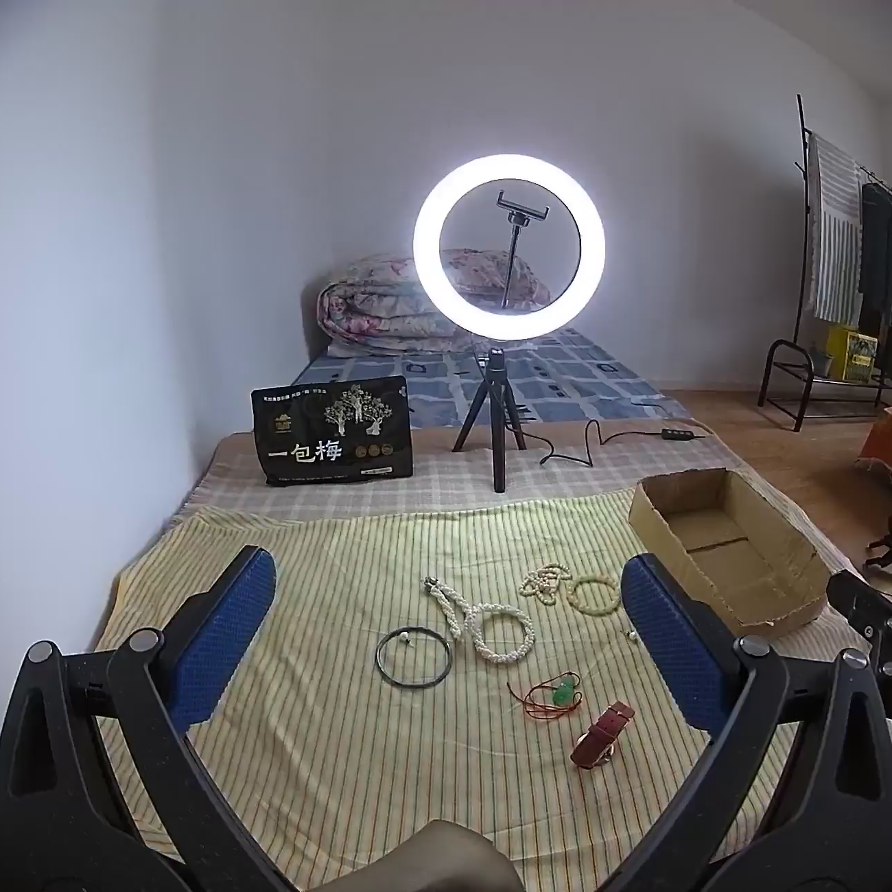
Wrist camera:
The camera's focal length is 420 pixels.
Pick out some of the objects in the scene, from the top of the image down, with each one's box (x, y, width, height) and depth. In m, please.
ring light: [413, 155, 193, 186], 0.477 m
black snack bag: [252, 376, 161, 110], 0.610 m
cardboard box: [629, 469, 202, 170], 0.431 m
white braided rope: [424, 577, 111, 88], 0.387 m
red leather strap: [571, 701, 64, 67], 0.222 m

